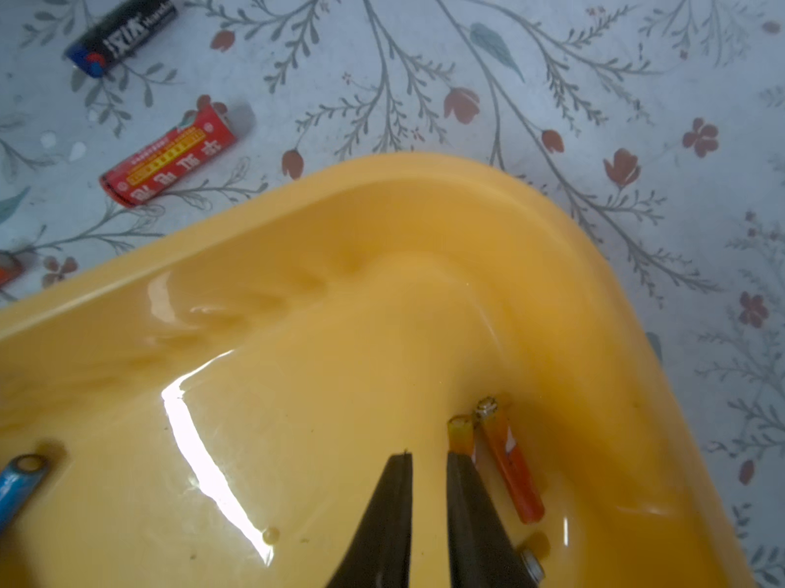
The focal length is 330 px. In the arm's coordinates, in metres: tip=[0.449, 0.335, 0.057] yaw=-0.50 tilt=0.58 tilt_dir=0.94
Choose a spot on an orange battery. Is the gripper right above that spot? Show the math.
Orange battery: at (493, 415)
Where the gripper would land: (423, 436)
Error right in the picture: about 0.026 m
Error up in the picture: about 0.009 m
Picture right, in the arm's axes = (cos(yaw), sin(yaw)) = (cos(-0.50), sin(-0.50)) = (0.878, -0.479)
Picture up, in the arm's axes = (-sin(yaw), cos(yaw)) = (0.479, 0.878)
Move = error right * picture right + error up * picture up = 0.026 * (0.878, -0.479) + 0.009 * (0.479, 0.878) = (0.027, -0.005) m
Target = tip + move = (0.449, 0.335) + (0.027, -0.005) = (0.476, 0.330) m
Distance to move = sqrt(0.027^2 + (-0.005)^2) = 0.027 m
Lined up (within 0.02 m)? 0.027 >= 0.02, so no
